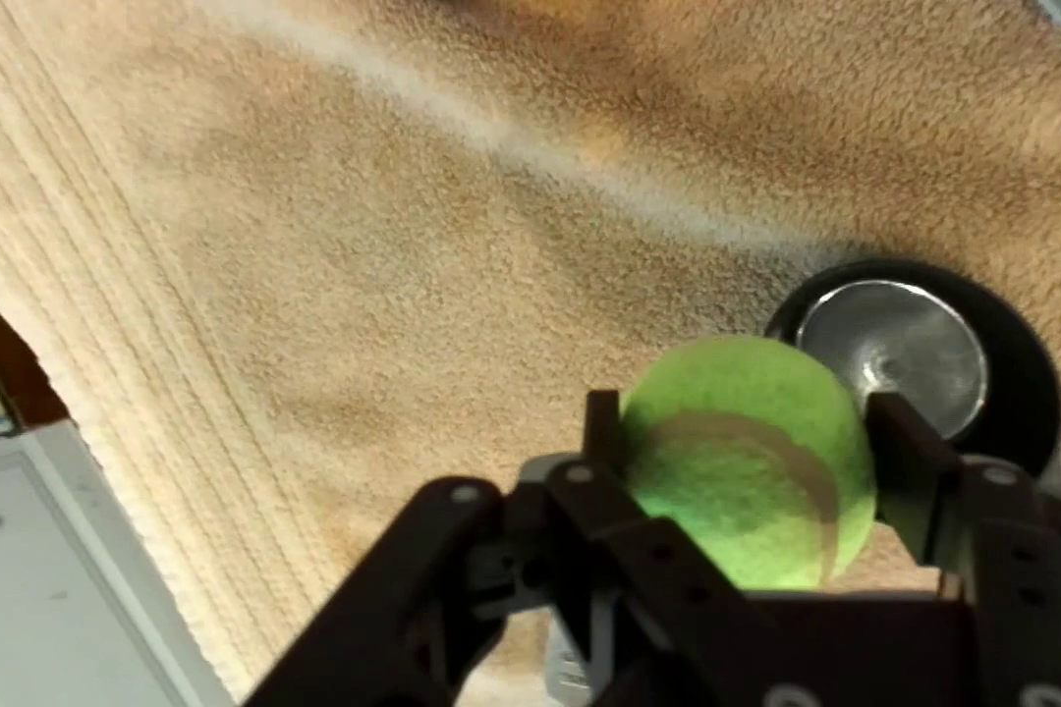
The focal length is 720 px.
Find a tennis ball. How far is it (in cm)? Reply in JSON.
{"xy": [748, 467], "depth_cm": 13.8}
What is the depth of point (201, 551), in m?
0.37
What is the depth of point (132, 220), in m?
0.33
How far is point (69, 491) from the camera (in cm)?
129.8
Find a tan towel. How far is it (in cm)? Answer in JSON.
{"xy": [363, 217], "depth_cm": 29.9}
